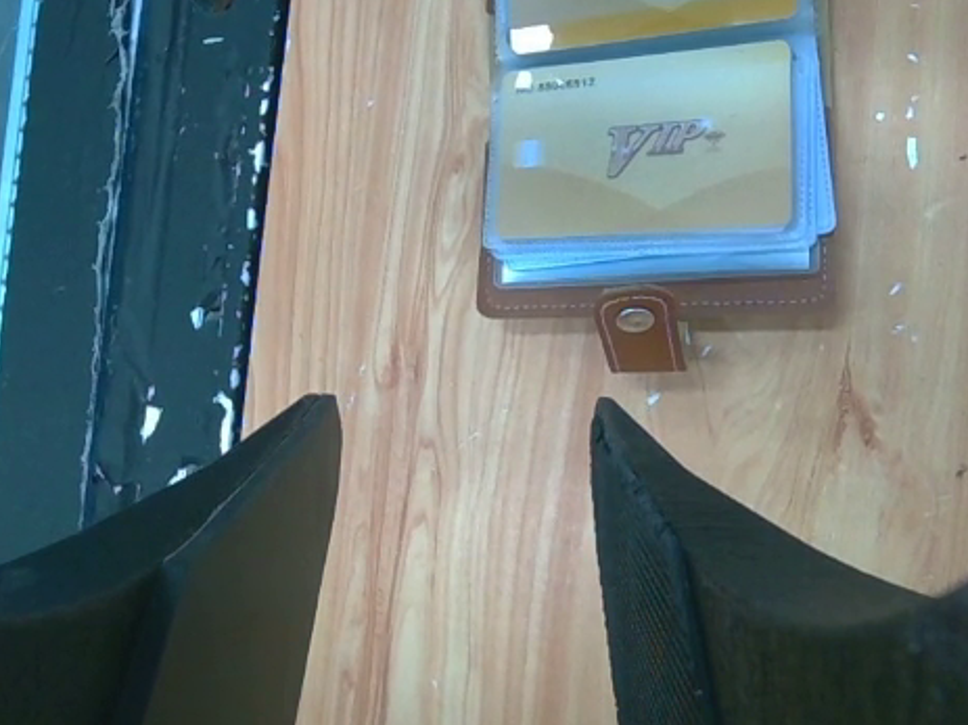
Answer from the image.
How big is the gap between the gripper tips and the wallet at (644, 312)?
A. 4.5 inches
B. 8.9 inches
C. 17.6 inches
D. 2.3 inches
A. 4.5 inches
